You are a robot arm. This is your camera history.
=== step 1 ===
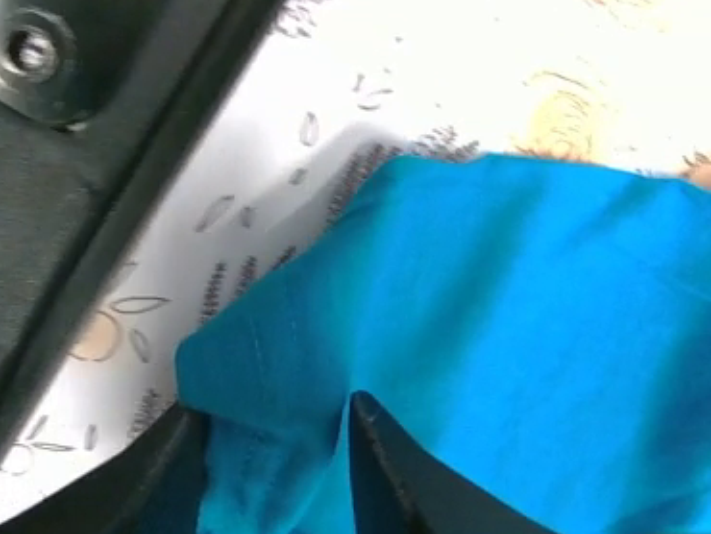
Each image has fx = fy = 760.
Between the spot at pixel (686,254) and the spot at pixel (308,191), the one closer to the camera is the spot at pixel (308,191).
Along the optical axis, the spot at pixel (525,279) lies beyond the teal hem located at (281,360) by 22 mm.
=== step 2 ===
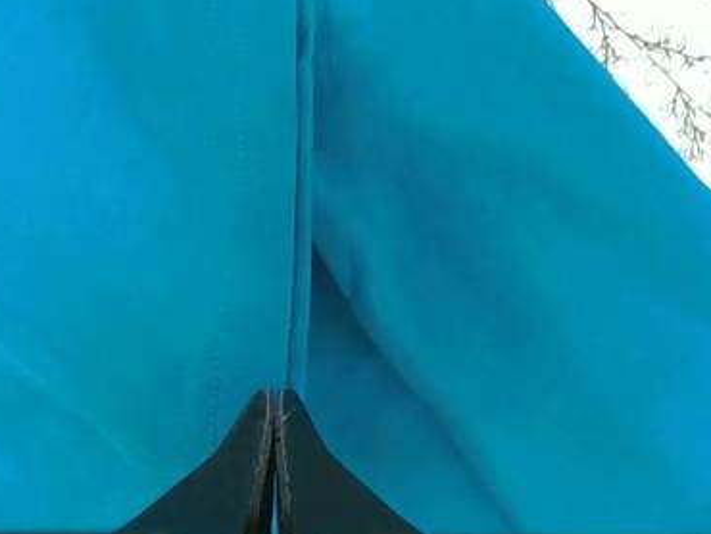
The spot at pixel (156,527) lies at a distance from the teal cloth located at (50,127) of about 153 mm.
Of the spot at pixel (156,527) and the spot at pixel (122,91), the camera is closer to the spot at pixel (156,527).
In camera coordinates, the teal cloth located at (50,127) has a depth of 201 mm.
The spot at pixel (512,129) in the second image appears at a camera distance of 196 mm.
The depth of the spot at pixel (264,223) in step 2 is 192 mm.
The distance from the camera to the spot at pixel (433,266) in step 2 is 200 mm.
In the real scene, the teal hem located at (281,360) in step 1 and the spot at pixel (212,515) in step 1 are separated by 37 mm, point to point.
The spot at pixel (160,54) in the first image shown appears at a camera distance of 137 mm.
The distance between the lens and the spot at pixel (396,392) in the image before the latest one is 157 mm.
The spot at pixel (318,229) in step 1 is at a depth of 149 mm.
